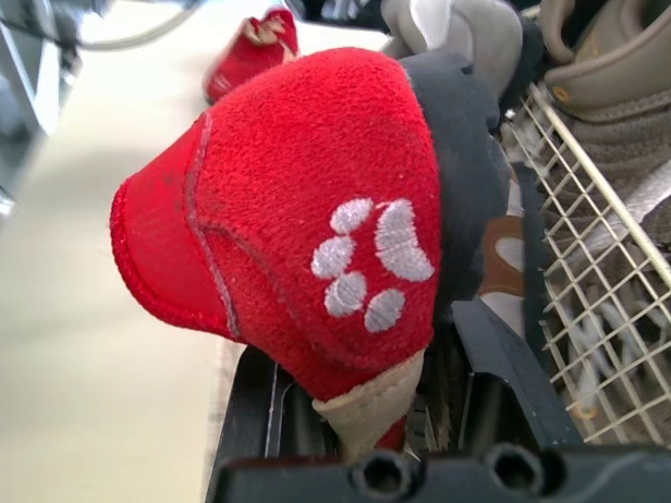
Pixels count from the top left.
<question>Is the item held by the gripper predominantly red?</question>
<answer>Yes, it is red.</answer>
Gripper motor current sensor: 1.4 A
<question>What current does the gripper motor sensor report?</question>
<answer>1.4 A</answer>
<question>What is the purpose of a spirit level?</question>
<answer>A spirit level is used to check whether a surface is perfectly horizontal or vertical.</answer>
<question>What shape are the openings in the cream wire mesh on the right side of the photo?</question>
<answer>The openings in the mesh are diamond-shaped.</answer>
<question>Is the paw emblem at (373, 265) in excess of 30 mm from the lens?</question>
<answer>yep</answer>
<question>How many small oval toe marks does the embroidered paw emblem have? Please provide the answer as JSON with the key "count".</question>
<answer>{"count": 4}</answer>
